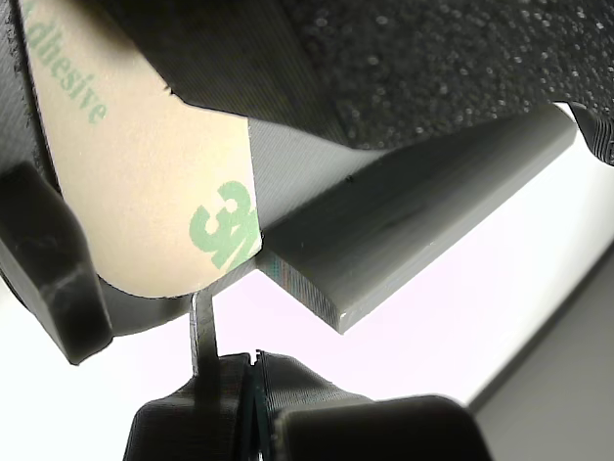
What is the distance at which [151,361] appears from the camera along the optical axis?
20.2 cm

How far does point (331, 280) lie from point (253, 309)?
0.122 meters

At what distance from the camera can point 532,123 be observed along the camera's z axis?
5.93 inches

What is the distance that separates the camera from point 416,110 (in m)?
0.062

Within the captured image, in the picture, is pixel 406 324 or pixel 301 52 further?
pixel 406 324

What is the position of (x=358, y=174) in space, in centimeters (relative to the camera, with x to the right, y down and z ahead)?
(1.0, -1.1, 13.2)

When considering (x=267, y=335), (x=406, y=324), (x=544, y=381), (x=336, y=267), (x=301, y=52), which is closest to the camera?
(x=301, y=52)

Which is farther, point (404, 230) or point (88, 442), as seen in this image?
point (88, 442)

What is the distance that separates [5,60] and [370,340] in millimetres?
276

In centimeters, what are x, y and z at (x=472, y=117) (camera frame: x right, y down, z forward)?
(1.6, -1.1, 6.5)

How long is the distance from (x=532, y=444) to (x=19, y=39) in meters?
0.693

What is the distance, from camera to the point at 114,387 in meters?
0.195

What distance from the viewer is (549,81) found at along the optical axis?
61 mm

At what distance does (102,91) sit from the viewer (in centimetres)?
7.6

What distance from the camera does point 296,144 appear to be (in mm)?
113

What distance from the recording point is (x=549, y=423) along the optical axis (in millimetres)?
665

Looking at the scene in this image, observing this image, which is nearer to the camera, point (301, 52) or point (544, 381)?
point (301, 52)

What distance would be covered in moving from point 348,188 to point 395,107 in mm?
68

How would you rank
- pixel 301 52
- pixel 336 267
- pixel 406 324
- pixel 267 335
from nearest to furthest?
pixel 301 52 < pixel 336 267 < pixel 267 335 < pixel 406 324

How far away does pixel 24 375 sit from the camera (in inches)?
6.38

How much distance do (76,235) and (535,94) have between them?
0.048 m

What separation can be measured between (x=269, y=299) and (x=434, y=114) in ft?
0.583

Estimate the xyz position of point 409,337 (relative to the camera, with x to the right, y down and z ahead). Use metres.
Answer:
(0.056, 0.059, 0.366)
